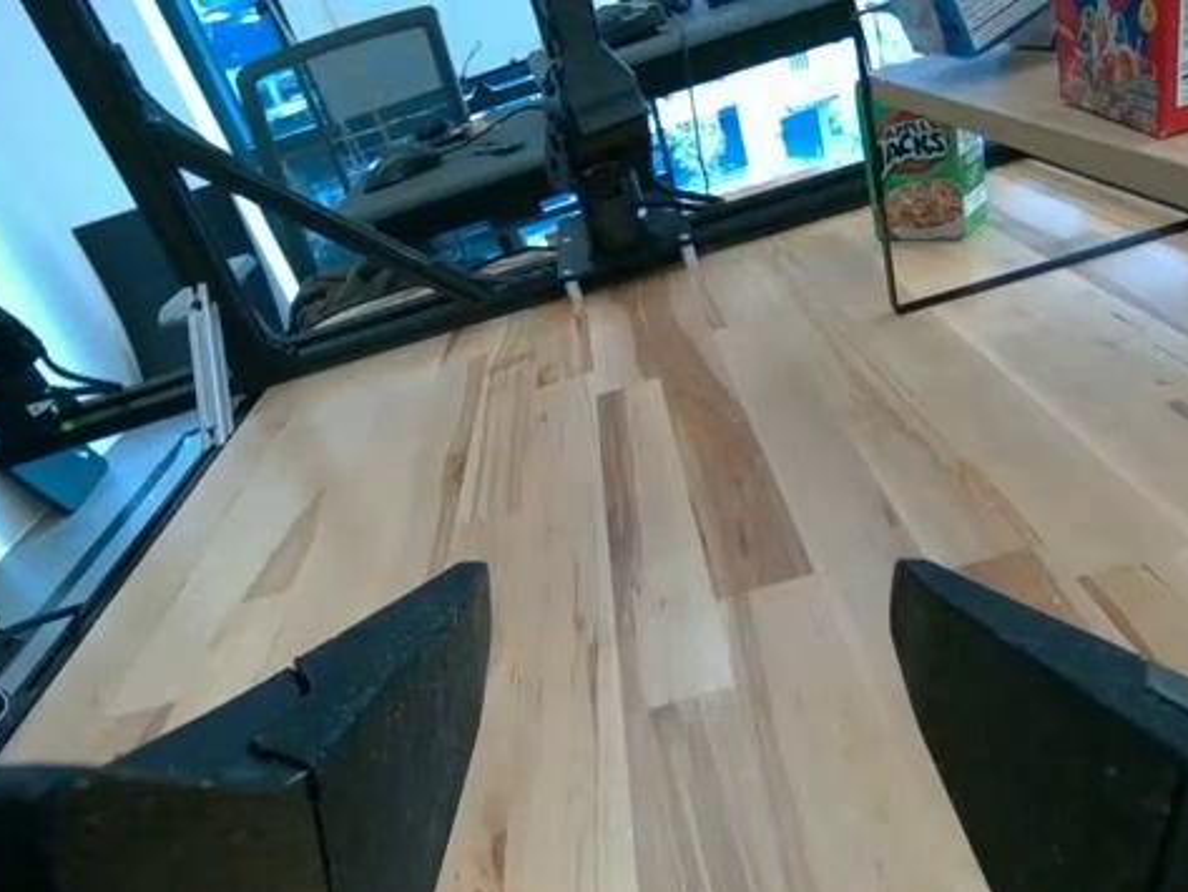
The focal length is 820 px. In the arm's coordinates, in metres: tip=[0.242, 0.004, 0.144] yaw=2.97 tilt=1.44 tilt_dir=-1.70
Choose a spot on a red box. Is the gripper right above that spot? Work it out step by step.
Red box: pixel (1174, 64)
Spot straight below the gripper: below the image
Gap right in the image ~ 0.156 m
Gap up in the image ~ 0.170 m
Image right, in the arm's axes = (cos(yaw), sin(yaw)) = (cos(2.97), sin(2.97)) = (-0.985, 0.171)
Image up, in the arm's axes = (-sin(yaw), cos(yaw)) = (-0.171, -0.985)
Move = gap right * image right + gap up * image up = 0.156 * (-0.985, 0.171) + 0.170 * (-0.171, -0.985) = (-0.183, -0.141) m
Goal = tip + move = (0.242, 0.004) + (-0.183, -0.141) = (0.059, -0.137) m
Distance to move = sqrt((-0.183)**2 + (-0.141)**2) = 0.231 m
Lined up (within 0.02 m)? 0.231 >= 0.02, so no
